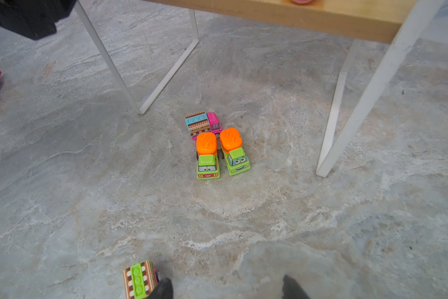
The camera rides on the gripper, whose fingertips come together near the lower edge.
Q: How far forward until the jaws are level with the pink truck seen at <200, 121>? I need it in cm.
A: 20.6
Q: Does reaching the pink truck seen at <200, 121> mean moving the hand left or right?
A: left
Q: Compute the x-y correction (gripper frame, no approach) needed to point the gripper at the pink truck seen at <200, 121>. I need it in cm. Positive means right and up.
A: [-3.4, 2.8]
